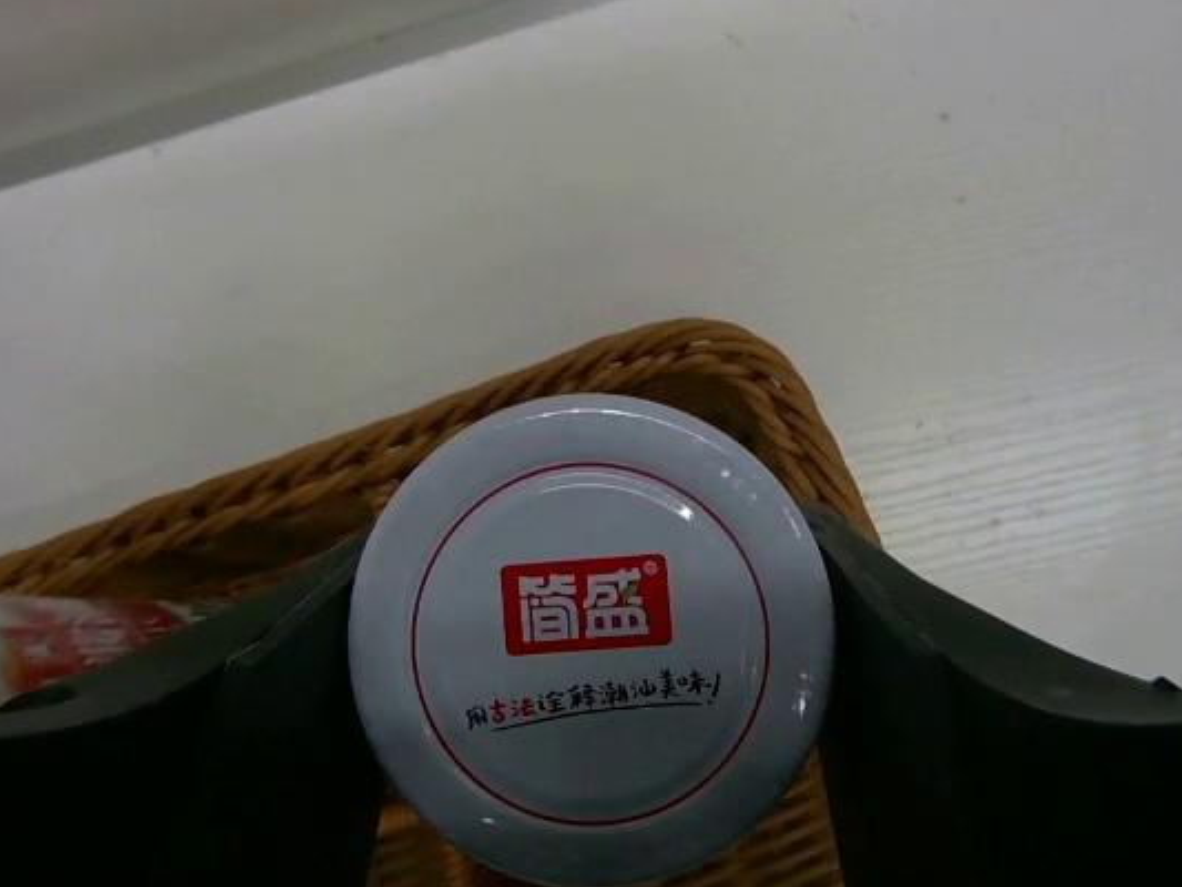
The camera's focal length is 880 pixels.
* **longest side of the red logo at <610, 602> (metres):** 0.019
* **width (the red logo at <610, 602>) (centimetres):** 1.0
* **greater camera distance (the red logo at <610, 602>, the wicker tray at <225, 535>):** wicker tray
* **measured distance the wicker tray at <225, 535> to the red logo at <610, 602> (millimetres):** 200
